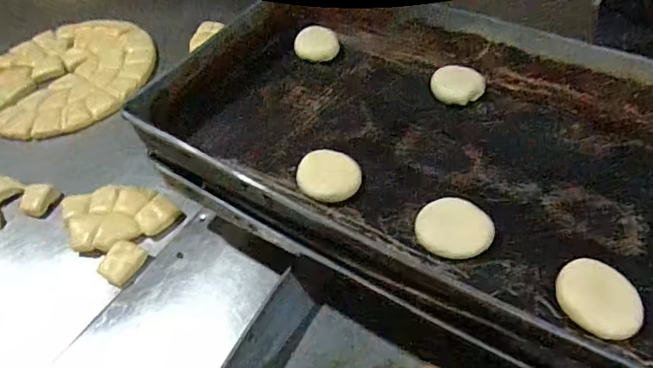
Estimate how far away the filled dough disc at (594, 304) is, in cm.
44.0
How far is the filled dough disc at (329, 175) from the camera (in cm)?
54.3
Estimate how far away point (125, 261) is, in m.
0.659
